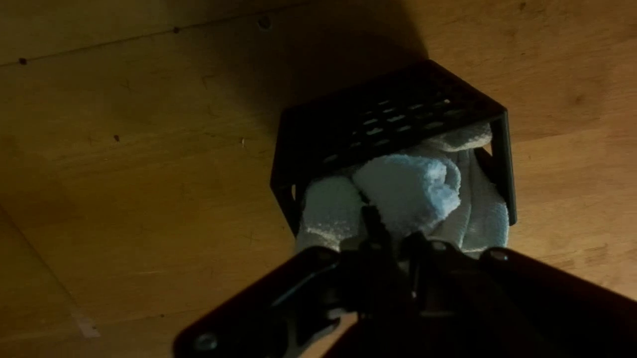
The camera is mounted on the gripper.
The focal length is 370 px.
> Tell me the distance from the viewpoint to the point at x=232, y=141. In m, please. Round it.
The camera is 0.33 m from the point at x=232, y=141.
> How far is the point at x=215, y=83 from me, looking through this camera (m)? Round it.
Maybe 0.31 m.
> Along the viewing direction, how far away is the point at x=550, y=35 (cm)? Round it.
The depth is 30 cm.
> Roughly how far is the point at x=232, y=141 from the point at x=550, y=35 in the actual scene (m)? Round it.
~0.28 m
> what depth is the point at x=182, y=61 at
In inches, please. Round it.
Approximately 12 in.
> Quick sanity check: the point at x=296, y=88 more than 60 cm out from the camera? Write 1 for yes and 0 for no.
0
